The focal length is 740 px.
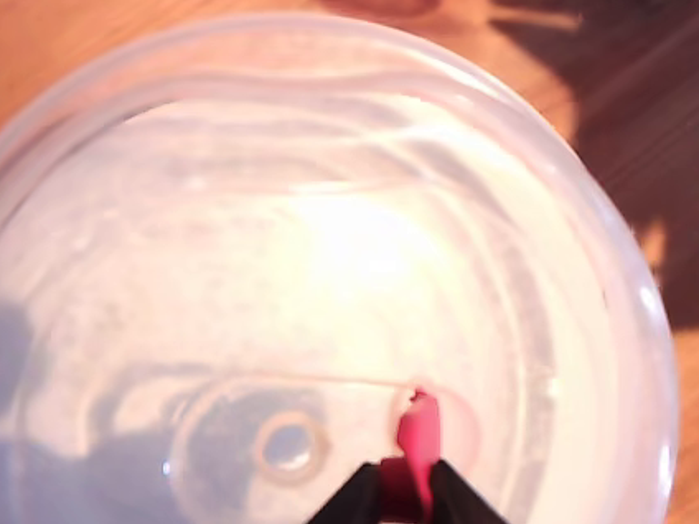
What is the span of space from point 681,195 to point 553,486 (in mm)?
118

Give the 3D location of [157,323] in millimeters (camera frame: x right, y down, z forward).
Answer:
(-49, 16, 192)

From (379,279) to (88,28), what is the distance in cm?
11.2

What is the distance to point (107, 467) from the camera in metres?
0.185

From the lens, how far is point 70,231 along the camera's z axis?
19.1 centimetres

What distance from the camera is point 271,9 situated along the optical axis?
0.238 meters

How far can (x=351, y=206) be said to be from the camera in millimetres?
213

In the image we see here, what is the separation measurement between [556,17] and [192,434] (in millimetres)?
182

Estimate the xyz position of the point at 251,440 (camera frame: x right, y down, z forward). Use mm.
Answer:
(-26, 48, 198)

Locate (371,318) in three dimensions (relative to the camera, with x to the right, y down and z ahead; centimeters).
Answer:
(0.6, 1.6, 21.1)

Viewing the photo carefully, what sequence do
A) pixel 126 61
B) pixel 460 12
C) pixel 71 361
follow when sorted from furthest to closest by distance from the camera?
pixel 460 12 > pixel 126 61 > pixel 71 361

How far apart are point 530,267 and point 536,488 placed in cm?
6.8

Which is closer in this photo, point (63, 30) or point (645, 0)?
point (63, 30)

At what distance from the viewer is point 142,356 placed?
190 millimetres

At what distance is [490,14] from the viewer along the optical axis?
0.254 metres

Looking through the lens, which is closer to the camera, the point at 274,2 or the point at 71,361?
the point at 71,361

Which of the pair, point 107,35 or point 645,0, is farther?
point 645,0

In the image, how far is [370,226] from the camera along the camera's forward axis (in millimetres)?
214

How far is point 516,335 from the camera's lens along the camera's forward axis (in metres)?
0.224

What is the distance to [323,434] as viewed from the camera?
0.203m

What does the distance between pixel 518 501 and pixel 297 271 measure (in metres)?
0.099

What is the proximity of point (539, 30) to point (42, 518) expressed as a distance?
8.33 inches

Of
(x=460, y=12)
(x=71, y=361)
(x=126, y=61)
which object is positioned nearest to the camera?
(x=71, y=361)
